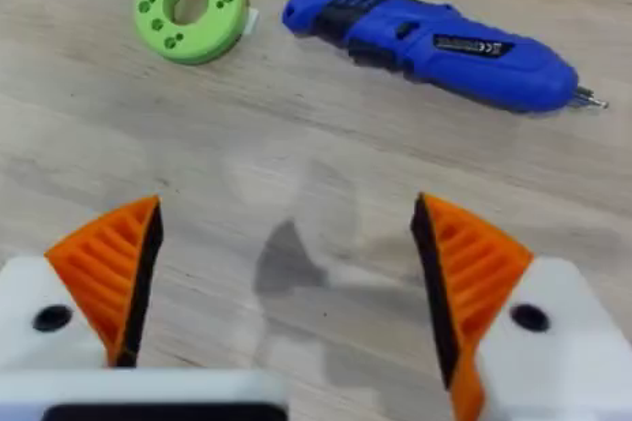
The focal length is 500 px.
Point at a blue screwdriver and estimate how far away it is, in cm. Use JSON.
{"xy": [410, 36], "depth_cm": 33.8}
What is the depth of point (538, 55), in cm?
32.6
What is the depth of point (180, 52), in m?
0.385
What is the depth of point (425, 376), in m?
0.355
